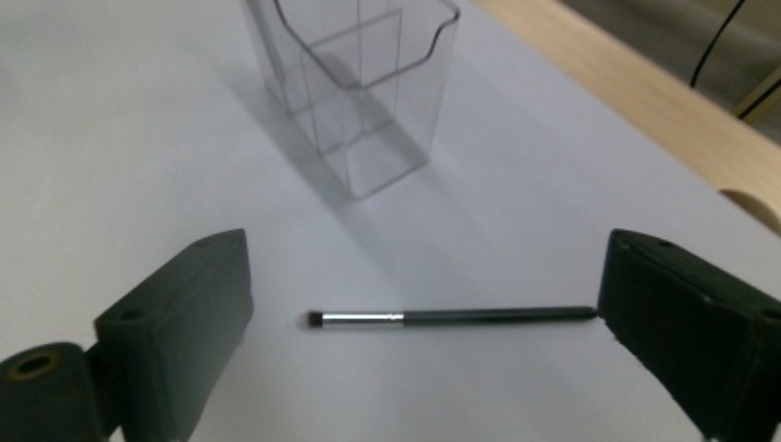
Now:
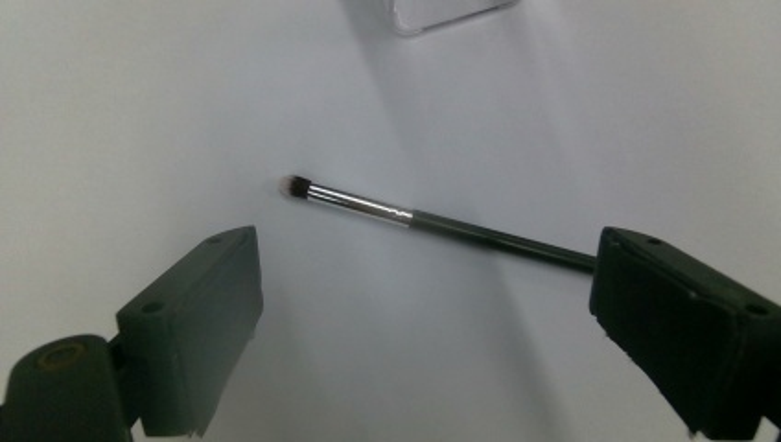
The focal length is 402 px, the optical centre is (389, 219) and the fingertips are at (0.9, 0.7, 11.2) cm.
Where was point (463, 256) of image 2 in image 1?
[453, 336]
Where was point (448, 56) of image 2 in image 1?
[394, 204]
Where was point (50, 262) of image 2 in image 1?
out of view
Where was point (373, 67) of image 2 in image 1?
[345, 223]
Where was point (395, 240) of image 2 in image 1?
[394, 340]
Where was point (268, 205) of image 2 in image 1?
[291, 340]
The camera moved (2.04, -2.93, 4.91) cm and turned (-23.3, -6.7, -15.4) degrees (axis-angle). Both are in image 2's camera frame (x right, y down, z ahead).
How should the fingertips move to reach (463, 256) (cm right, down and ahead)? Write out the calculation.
In image 1: (453, 336)
Lens distortion: small
Without the rotation = (453, 336) rotated by (23.3, 6.7, 15.4) degrees = (487, 190)
Disparity in y = 190 − 256 = -66 px
Pixels from centre = 190 − 219 = -29 px
Depth = (focal length × move down − pixels from centre × move ahead) / disparity = (402 × (-2.93) − (-29) × 4.91) / (-66) = (-1177.86 − (-142.39)) / (-66) = -1035.47 / (-66) = 15.7 cm
Right of the camera = (x − centre x) × depth / focal length = (463 − 389) × 15.7 / 402 = 2.9 cm
Down from the camera = (y − centre y) × depth / focal length = (256 − 219) × 15.7 / 402 = 1.4 cm
Offset = (right, down, depth) − fingertips = (2.9, 1.4, 15.7) − (0.9, 0.7, 11.2) = (2.0, 0.7, 4.5) cm
Between the fingers? no
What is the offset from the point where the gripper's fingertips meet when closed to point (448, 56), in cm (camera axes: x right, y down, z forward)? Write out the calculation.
In image 1: (394, 204)
Lens distortion: small
Without the rotation = (394, 204) rotated by (23.3, 6.7, 15.4) degrees = (473, 38)
Disparity in x = 473 − 448 = 25 px
Pixels from centre = 473 − 389 = 84 px
Depth = (focal length × move right − pixels from centre × move ahead) / disparity = (402 × 2.04 − 84 × 4.91) / 25 = (820.08 − 412.44) / 25 = 407.64 / 25 = 16.3 cm
Right of the camera = (x − centre x) × depth / focal length = (448 − 389) × 16.3 / 402 = 2.4 cm
Down from the camera = (y − centre y) × depth / focal length = (56 − 219) × 16.3 / 402 = -6.6 cm
Offset = (right, down, depth) − fingertips = (2.4, -6.6, 16.3) − (0.9, 0.7, 11.2) = (1.5, -7.3, 5.1) cm
Between the fingers? no
